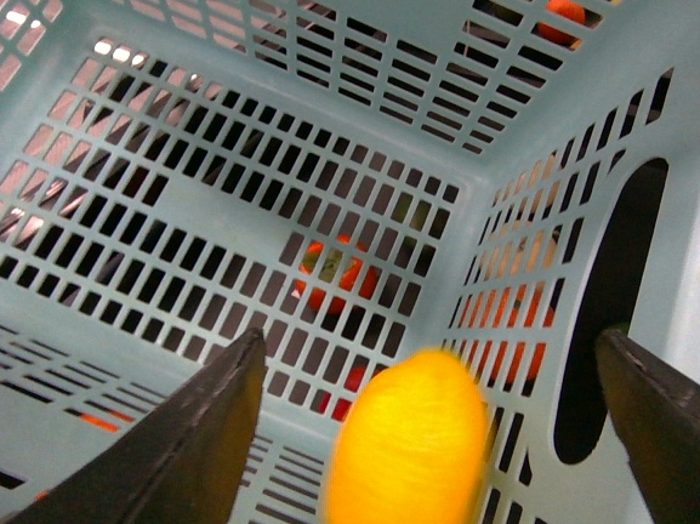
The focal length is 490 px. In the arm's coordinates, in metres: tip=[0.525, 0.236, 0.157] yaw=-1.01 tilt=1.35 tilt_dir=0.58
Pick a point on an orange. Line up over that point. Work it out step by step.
Orange: at (408, 457)
Where the gripper would land: (431, 516)
Error right in the picture: about -0.007 m
Error up in the picture: about 0.020 m
Picture right, in the arm's axes = (cos(yaw), sin(yaw)) = (cos(-1.01), sin(-1.01)) = (0.532, -0.847)
Picture up, in the arm's axes = (-sin(yaw), cos(yaw)) = (0.847, 0.532)
Move = error right * picture right + error up * picture up = -0.007 * (0.532, -0.847) + 0.020 * (0.847, 0.532) = (0.013, 0.017) m
New position = tip + move = (0.525, 0.236) + (0.013, 0.017) = (0.538, 0.253) m
Distance to move = sqrt(0.013^2 + 0.017^2) = 0.021 m
Lined up already (within 0.02 m)? 0.021 >= 0.02, so no
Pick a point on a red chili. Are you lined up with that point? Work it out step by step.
Red chili: at (317, 305)
Where the gripper would land: (431, 516)
Error right in the picture: about -0.069 m
Error up in the picture: about 0.150 m
Picture right, in the arm's axes = (cos(yaw), sin(yaw)) = (cos(-1.01), sin(-1.01)) = (0.532, -0.847)
Picture up, in the arm's axes = (-sin(yaw), cos(yaw)) = (0.847, 0.532)
Move = error right * picture right + error up * picture up = -0.069 * (0.532, -0.847) + 0.150 * (0.847, 0.532) = (0.090, 0.138) m
New position = tip + move = (0.525, 0.236) + (0.090, 0.138) = (0.615, 0.374) m
Distance to move = sqrt(0.090^2 + 0.138^2) = 0.165 m
Lined up (within 0.02 m)? 0.165 >= 0.02, so no
